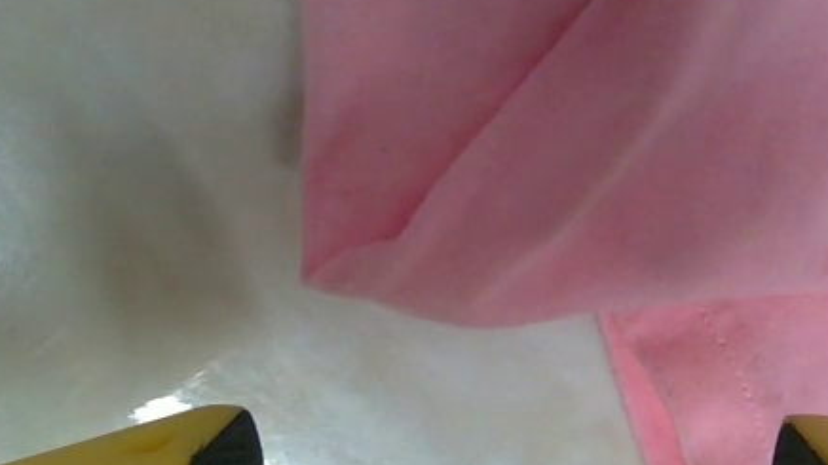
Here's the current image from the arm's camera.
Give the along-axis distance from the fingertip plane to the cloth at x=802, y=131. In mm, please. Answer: 56
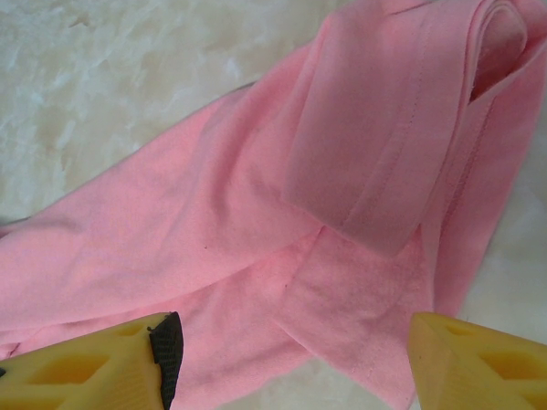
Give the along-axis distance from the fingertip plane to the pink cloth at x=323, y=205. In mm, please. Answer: 65
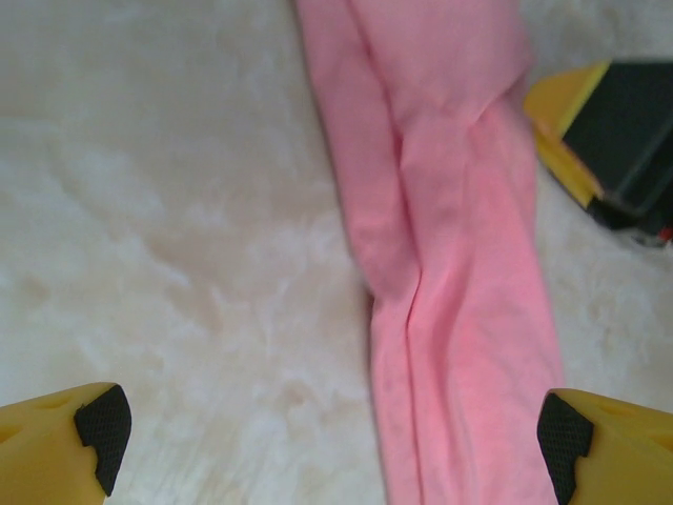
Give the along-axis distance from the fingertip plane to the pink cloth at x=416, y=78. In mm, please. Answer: 189
